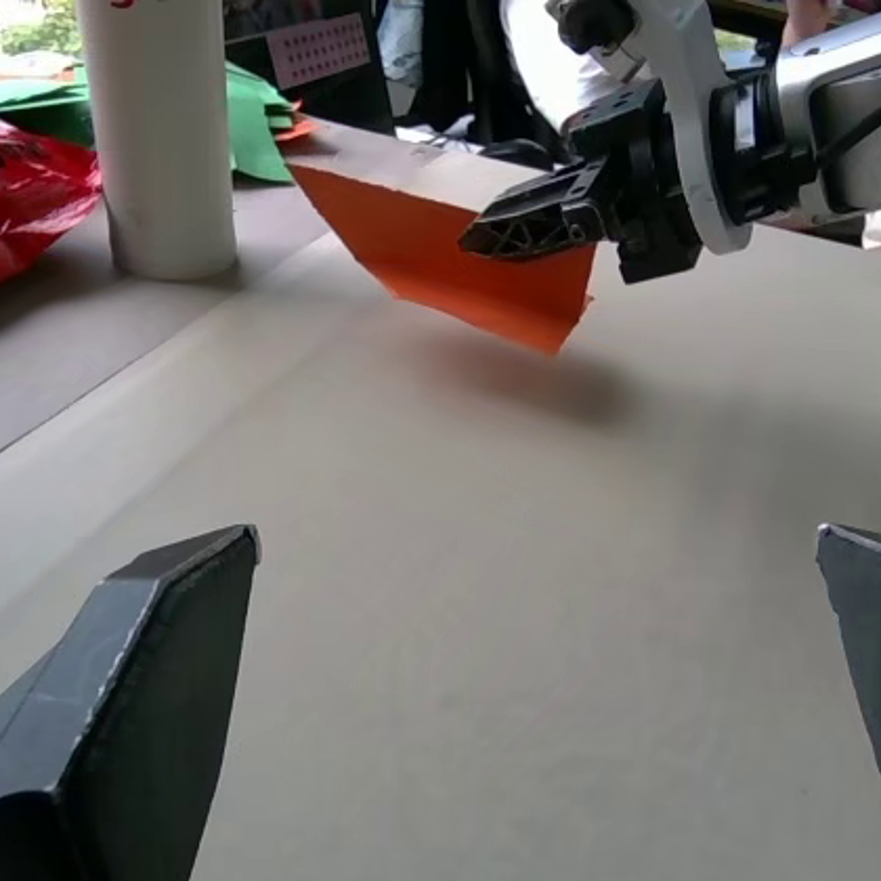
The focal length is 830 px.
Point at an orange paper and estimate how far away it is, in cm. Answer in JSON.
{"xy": [399, 235], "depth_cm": 38.5}
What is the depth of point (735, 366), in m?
0.416
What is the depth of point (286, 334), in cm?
39.3
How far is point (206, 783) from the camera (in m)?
0.084
